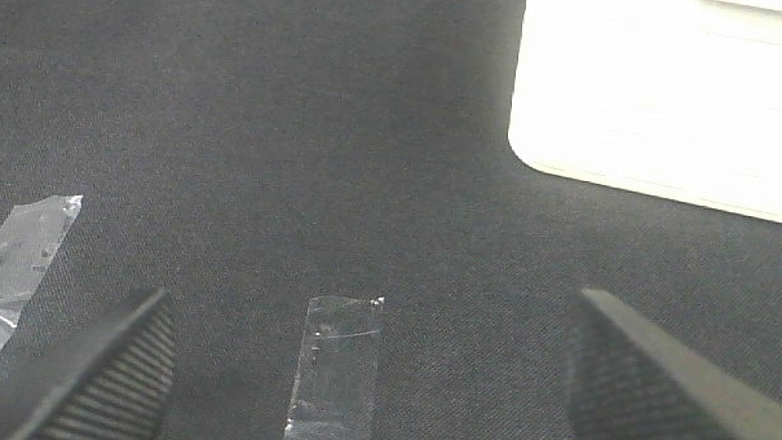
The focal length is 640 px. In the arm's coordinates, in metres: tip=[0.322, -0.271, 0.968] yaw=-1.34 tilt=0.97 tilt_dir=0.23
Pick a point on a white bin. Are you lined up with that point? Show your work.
White bin: pixel (653, 73)
Going straight down, the gripper lands: below the picture
Offset right in the picture ≈ 0.164 m
Offset up in the picture ≈ 0.205 m
Picture right, in the arm's axes = (cos(yaw), sin(yaw)) = (cos(-1.34), sin(-1.34)) = (0.229, -0.973)
Picture up, in the arm's axes = (-sin(yaw), cos(yaw)) = (0.973, 0.229)
Move = offset right × picture right + offset up × picture up = 0.164 × (0.229, -0.973) + 0.205 × (0.973, 0.229) = (0.237, -0.113) m
New position = tip + move = (0.322, -0.271) + (0.237, -0.113) = (0.559, -0.384) m
Distance to move = √(0.237² + (-0.113)²) = 0.263 m
Lined up (within 0.02 m)? 0.263 ≥ 0.02, so no
